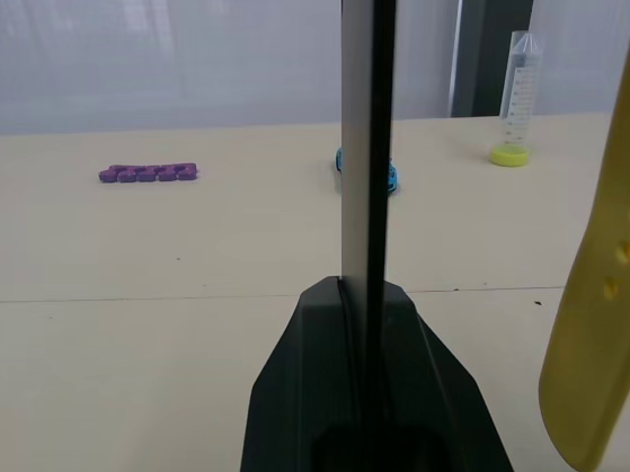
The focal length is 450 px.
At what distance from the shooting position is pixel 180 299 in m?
0.27

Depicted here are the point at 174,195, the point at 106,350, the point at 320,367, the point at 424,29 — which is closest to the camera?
the point at 320,367

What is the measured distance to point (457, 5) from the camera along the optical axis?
68.2cm

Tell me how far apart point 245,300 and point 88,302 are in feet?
0.32

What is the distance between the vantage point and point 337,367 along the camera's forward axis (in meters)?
0.07

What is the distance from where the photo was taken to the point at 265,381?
0.07 metres

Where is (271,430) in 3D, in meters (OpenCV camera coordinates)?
(-0.006, 0.027, 0.060)

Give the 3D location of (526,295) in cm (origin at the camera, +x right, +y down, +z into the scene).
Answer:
(12.3, 3.5, 25.6)

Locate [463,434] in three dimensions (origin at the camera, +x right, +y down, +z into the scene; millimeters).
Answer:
(21, 27, 61)

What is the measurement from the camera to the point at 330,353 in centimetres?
7.0

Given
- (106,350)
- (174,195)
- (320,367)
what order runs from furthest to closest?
(174,195)
(106,350)
(320,367)

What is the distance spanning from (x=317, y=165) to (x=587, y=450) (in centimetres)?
41.0

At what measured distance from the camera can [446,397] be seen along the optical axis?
0.07 meters

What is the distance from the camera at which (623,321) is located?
7.1 cm

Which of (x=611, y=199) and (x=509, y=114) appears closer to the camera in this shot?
(x=611, y=199)

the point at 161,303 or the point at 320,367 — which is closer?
the point at 320,367

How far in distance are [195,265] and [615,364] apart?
26.6 centimetres

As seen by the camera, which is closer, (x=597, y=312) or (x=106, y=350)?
(x=597, y=312)

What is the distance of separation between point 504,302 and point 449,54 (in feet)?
1.92

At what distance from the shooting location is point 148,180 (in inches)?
17.79

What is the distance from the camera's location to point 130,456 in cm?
17.8

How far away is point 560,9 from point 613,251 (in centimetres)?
77.0

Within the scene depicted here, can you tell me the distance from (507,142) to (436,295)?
0.26 meters
